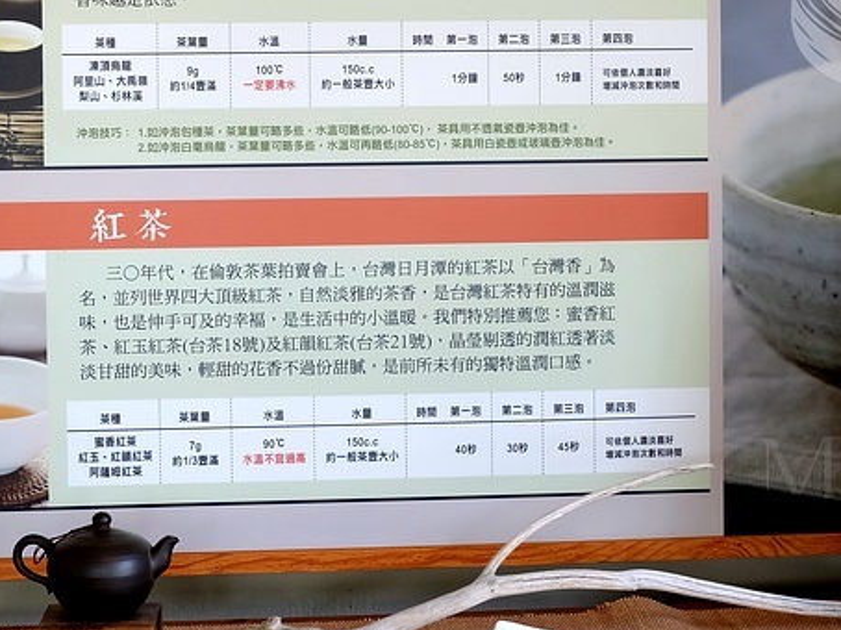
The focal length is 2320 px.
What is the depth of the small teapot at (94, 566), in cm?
211.0
